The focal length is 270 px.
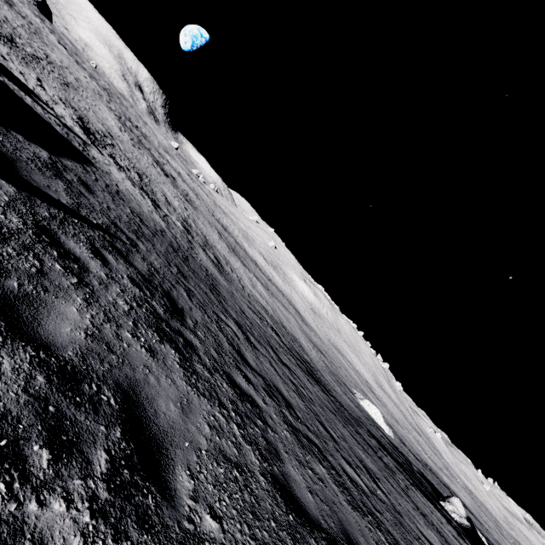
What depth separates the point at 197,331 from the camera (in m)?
6.27

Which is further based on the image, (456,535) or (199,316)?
(456,535)

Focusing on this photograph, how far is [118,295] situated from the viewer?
452 centimetres

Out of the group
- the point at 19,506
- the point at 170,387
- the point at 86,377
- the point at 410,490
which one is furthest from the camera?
the point at 410,490

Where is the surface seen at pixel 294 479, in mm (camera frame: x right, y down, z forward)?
(344, 3268, 4312)

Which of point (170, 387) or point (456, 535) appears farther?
point (456, 535)

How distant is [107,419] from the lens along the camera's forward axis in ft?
7.85

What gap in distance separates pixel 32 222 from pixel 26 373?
10.0 ft

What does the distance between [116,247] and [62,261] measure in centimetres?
264

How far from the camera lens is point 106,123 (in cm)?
2992

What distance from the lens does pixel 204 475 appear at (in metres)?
2.78

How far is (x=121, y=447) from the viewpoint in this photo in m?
2.28

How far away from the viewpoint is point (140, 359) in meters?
3.52

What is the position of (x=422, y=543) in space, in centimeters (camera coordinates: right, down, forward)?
(410, 739, 743)

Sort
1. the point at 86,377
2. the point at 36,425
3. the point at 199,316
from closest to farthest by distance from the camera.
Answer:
the point at 36,425, the point at 86,377, the point at 199,316

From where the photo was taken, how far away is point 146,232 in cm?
1116

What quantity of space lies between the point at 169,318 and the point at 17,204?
3.01 m

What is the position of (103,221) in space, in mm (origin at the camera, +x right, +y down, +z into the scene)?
(-4546, -1363, 7328)

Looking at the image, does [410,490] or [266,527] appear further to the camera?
[410,490]

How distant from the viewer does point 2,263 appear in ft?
9.44

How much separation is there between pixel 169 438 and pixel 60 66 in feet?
155

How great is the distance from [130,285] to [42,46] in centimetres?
4582

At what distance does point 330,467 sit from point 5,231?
291 inches
